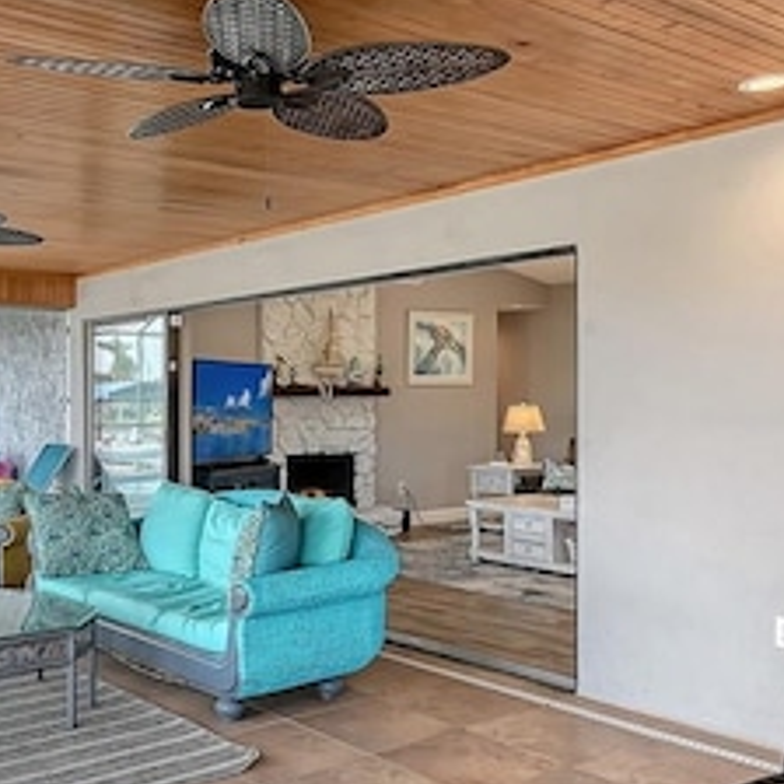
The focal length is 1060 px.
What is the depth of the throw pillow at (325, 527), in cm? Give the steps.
Edge pixels: (324, 495), (324, 565)
Physical size ~ 30.9 cm
Apparent size = 565 - 495 = 70 px
Distance from the camera = focal length * physical size / apparent size = 1060 * 30.9 / 70 = 467.9 cm
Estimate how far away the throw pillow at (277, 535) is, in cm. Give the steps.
Edge pixels: (285, 495), (274, 574)
Physical size ~ 33.1 cm
Apparent size = sqrt((285 - 274)**2 + (574 - 495)**2) = 80 px
Distance from the camera = focal length * physical size / apparent size = 1060 * 33.1 / 80 = 438.6 cm
